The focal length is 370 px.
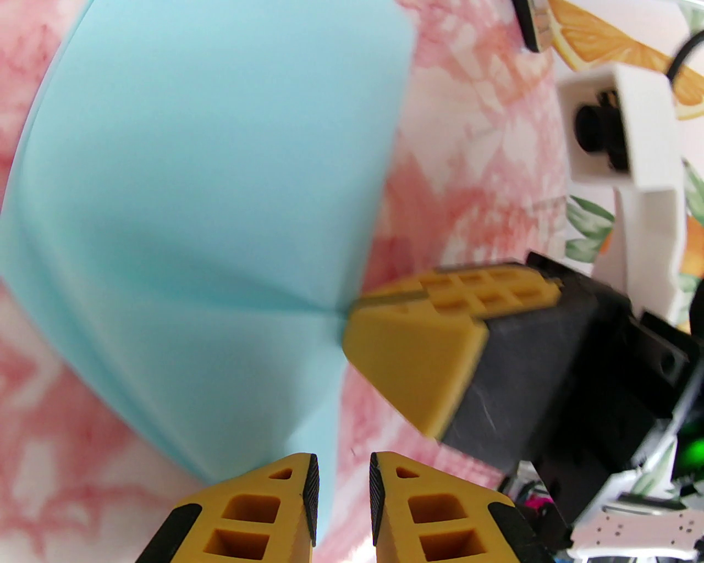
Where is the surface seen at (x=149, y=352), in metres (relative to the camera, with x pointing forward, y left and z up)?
(0.069, 0.040, -0.014)

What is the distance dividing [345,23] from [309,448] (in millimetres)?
136

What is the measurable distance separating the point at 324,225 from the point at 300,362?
3.8 centimetres

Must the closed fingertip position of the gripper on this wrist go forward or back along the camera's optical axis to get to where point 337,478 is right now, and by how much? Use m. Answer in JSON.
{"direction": "forward", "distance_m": 0.033}

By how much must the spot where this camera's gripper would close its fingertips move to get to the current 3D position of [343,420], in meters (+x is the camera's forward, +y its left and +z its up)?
(0.030, -0.006, -0.001)

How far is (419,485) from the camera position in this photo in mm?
70

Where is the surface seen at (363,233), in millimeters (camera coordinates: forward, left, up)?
(115, -7, 16)

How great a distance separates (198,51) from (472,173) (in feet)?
0.48

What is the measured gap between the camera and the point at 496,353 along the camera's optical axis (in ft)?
0.27

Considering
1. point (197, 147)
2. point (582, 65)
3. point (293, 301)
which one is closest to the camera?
point (197, 147)

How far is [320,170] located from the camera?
9.8 centimetres

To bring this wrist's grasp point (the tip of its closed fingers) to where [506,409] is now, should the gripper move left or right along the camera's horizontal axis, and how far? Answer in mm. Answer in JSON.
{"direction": "right", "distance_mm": 50}

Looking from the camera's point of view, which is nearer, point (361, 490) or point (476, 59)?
point (361, 490)

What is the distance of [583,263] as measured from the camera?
51.9 cm

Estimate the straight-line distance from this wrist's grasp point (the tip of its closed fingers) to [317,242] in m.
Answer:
0.06

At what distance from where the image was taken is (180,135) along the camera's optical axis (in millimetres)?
67

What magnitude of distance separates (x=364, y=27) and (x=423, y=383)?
11.2 centimetres

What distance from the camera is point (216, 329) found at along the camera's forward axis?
3.19 inches

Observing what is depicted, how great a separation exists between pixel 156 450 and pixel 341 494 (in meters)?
0.09

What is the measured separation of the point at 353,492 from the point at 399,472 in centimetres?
7.1

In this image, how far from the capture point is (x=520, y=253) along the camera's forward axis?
10.35 inches

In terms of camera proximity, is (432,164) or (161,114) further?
(432,164)

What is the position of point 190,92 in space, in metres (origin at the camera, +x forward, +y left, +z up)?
(0.066, 0.032, 0.040)

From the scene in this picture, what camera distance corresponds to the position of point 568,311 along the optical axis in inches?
3.19

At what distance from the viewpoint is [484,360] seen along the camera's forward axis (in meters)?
0.08

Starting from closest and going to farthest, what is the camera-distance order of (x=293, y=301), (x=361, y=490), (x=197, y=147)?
(x=197, y=147), (x=293, y=301), (x=361, y=490)

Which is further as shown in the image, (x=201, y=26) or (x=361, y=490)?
(x=361, y=490)
